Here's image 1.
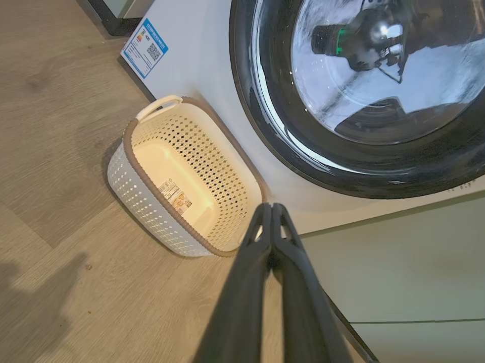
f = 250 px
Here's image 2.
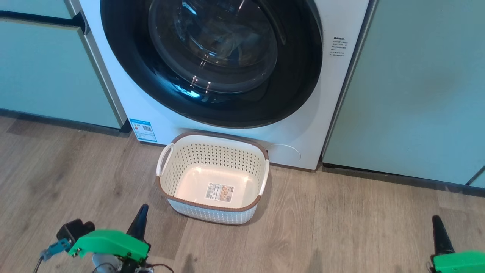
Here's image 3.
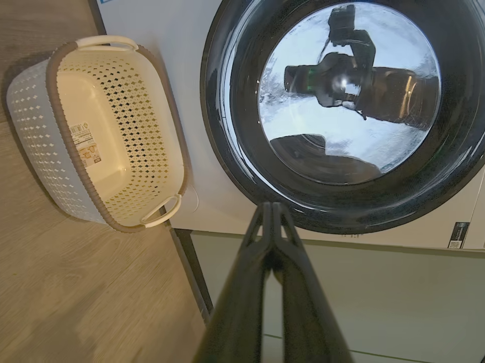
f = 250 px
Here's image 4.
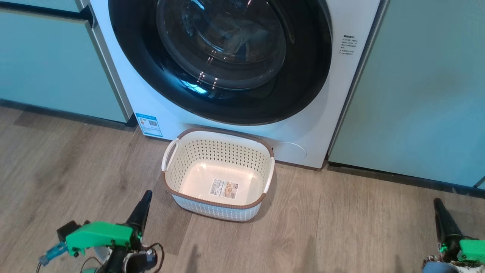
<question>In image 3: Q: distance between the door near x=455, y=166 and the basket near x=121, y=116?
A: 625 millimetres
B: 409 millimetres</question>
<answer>A</answer>
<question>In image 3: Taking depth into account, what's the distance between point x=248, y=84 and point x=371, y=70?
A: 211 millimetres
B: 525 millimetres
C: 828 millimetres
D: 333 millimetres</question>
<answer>A</answer>
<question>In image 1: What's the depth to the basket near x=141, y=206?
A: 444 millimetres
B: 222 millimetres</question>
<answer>A</answer>
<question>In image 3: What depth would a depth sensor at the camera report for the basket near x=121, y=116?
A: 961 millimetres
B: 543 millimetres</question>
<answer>B</answer>
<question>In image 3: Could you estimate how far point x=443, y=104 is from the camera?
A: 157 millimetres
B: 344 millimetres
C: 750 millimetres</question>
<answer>B</answer>
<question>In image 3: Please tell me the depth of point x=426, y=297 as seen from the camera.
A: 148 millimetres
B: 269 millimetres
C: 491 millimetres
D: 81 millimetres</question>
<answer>C</answer>
